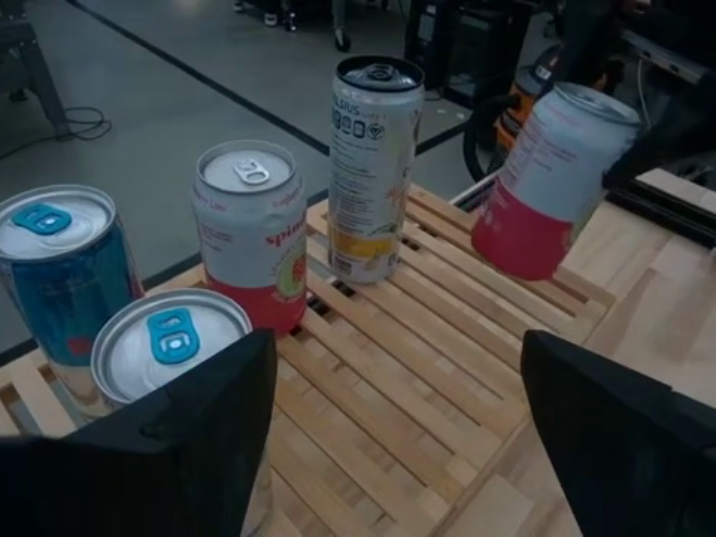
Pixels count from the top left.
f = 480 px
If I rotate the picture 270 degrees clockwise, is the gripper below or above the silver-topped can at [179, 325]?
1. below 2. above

2

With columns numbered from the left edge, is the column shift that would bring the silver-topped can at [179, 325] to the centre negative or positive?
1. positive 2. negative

1

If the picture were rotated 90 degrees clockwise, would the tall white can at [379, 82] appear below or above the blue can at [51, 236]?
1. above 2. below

2

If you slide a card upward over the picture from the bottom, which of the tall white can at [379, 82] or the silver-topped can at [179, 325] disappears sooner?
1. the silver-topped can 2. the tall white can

1

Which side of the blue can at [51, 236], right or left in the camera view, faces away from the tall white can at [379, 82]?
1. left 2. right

1

